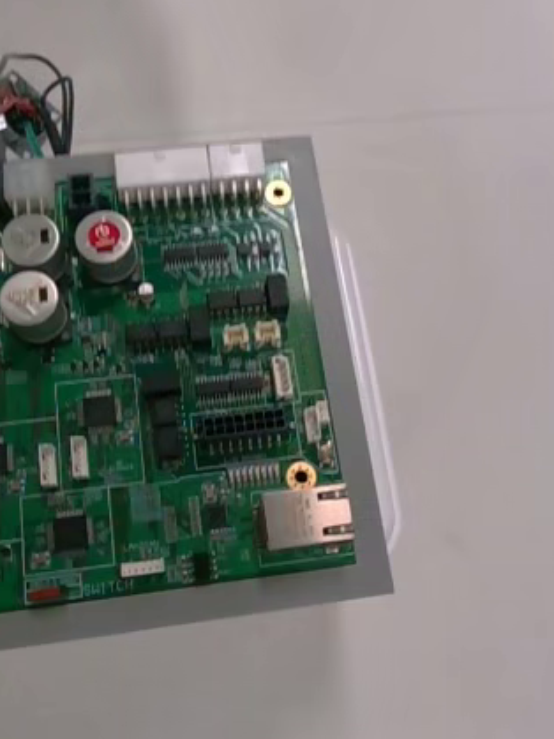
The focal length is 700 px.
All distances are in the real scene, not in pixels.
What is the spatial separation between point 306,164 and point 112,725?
25.9 centimetres

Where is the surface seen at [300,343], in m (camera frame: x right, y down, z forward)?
(0.008, -0.008, 0.227)

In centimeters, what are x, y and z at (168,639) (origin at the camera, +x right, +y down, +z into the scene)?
(-5.2, 12.9, 32.3)

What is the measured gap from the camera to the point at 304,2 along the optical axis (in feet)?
1.549

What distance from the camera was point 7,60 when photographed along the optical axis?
17.24 inches

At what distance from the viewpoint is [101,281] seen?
22.9cm

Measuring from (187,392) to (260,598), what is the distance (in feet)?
0.221

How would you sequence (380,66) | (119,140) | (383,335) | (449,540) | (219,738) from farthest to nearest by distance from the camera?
(380,66) → (119,140) → (383,335) → (449,540) → (219,738)

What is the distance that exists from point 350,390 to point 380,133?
26.4 cm

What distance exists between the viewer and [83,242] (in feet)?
0.716

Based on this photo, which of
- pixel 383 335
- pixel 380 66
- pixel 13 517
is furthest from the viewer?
pixel 380 66

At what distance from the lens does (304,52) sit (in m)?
0.456

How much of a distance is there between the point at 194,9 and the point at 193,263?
0.997ft

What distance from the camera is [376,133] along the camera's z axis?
0.435 meters

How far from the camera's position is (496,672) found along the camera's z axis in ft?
1.046

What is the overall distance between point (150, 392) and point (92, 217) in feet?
0.191

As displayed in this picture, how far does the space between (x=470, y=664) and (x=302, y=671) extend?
80mm

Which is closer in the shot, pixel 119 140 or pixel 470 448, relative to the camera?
pixel 470 448

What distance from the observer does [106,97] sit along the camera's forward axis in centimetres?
43.2

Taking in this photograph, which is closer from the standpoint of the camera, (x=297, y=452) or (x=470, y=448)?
(x=297, y=452)

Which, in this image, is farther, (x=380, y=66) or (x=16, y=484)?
(x=380, y=66)

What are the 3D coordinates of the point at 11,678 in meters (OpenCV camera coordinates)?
(-0.124, 0.145, 0.313)

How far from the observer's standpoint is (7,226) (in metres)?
0.218
